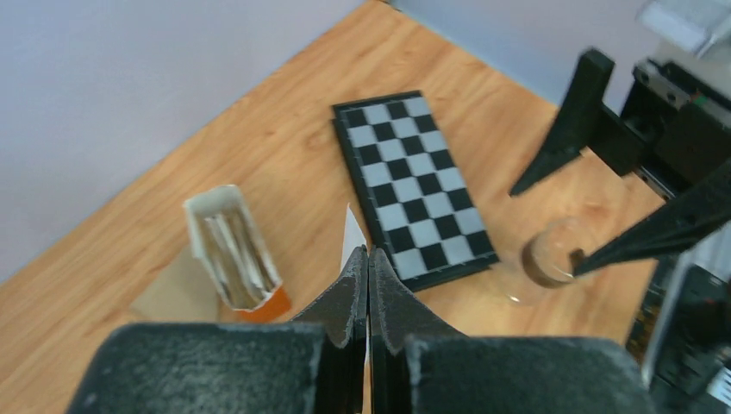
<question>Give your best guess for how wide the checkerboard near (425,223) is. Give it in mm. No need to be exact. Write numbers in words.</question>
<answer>One hundred sixty-three millimetres</answer>
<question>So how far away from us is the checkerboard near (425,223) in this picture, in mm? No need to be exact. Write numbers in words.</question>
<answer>Five hundred twenty-nine millimetres</answer>
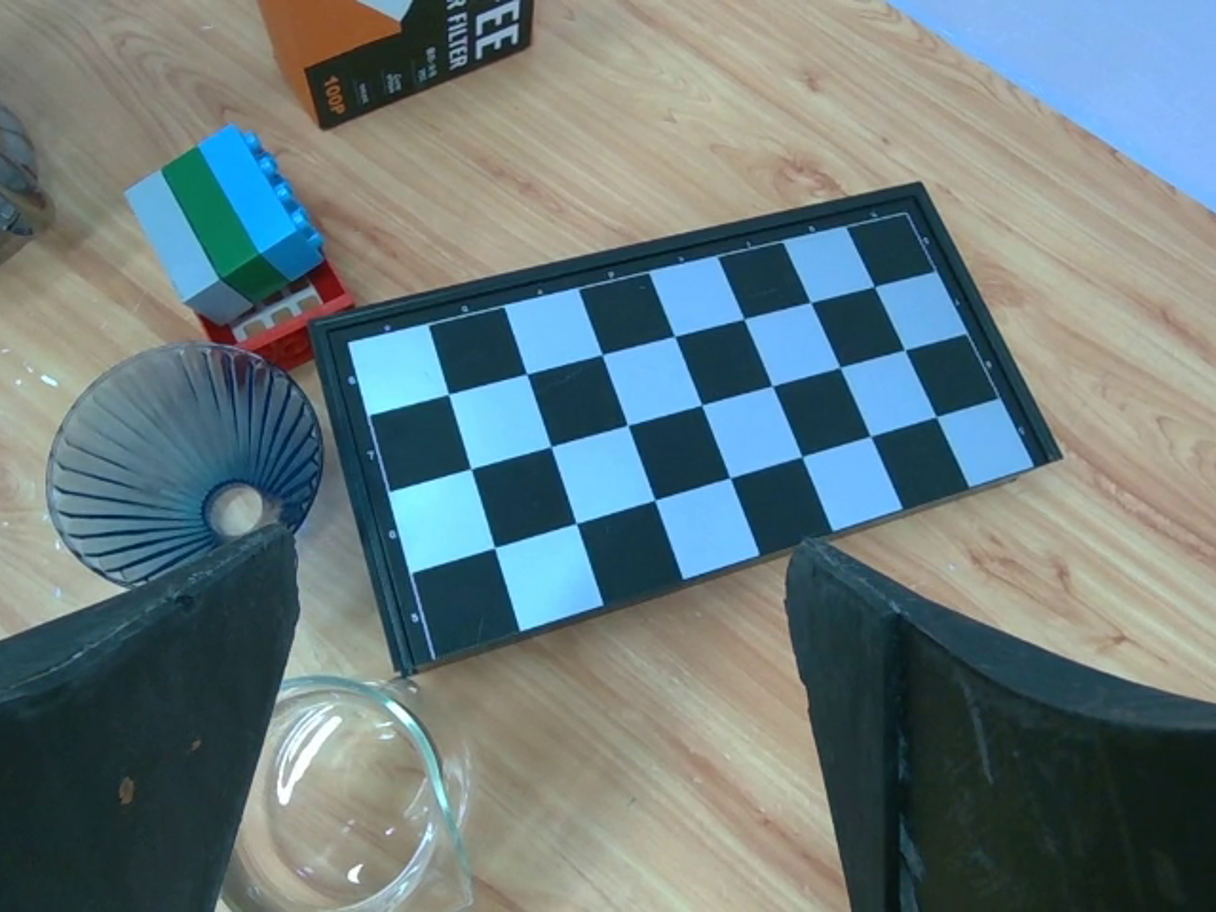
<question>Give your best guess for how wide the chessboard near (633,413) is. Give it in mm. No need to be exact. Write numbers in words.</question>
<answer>One hundred fifty-eight millimetres</answer>
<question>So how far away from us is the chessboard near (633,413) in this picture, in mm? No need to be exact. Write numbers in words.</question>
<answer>Three hundred sixty-two millimetres</answer>
